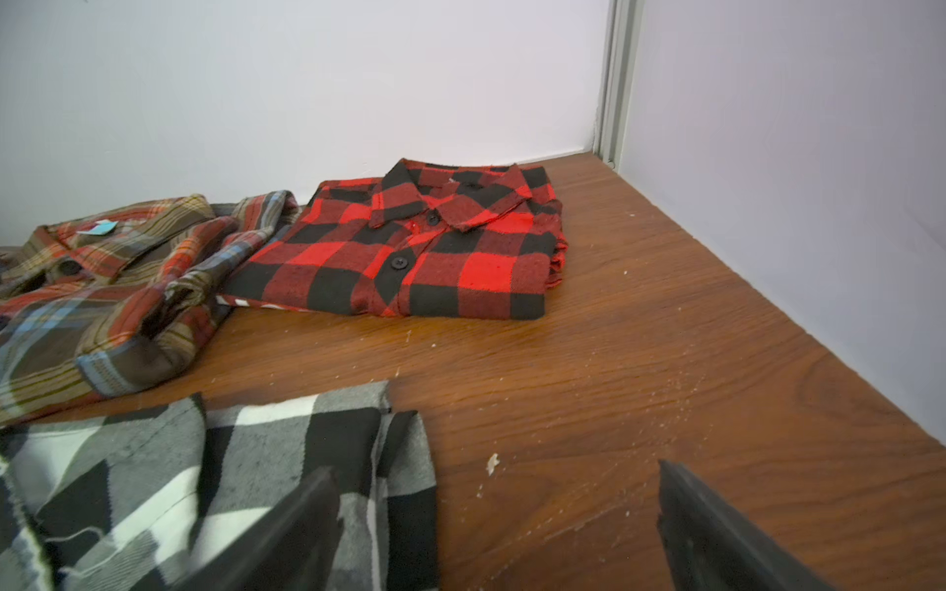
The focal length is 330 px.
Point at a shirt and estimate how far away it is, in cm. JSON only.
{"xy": [428, 241], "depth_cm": 32.6}
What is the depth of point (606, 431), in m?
0.201
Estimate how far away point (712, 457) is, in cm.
18.4
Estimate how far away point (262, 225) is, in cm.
40.0
